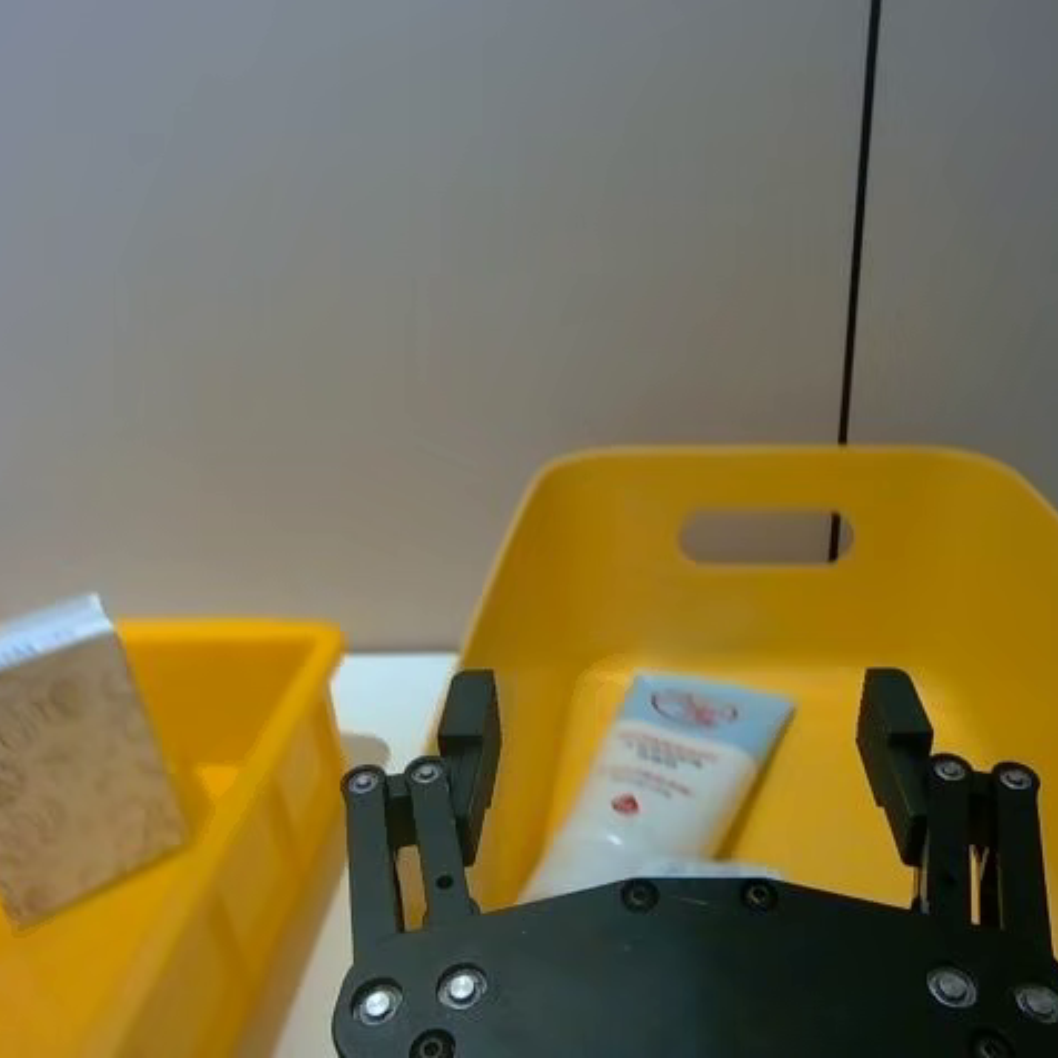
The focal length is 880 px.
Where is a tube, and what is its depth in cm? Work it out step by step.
Pixel: (659, 779)
Edges: (592, 765), (728, 836)
Apparent span = sqrt((728 - 592)**2 + (836 - 765)**2) = 153 px
Actual span ~ 5.7 cm
Depth = focal length * actual span / apparent span = 880 * 5.7 / 153 = 32.8 cm
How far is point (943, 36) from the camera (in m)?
0.329
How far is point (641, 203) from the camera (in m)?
0.359
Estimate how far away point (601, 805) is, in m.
0.297
